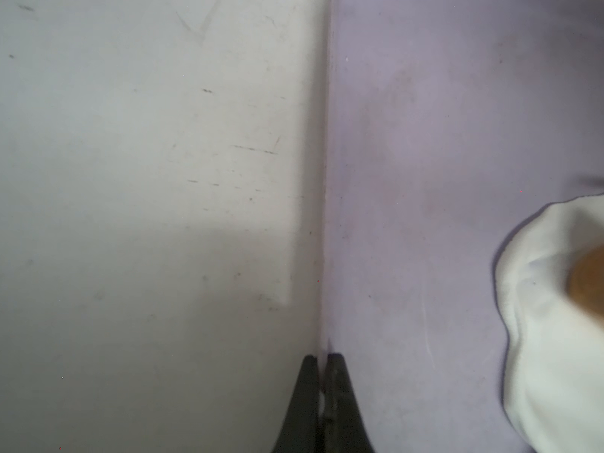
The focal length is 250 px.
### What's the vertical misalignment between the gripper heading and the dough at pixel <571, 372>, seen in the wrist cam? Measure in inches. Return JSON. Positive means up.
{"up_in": -0.8}

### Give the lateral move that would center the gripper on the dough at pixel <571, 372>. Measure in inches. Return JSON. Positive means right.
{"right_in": 4.4}

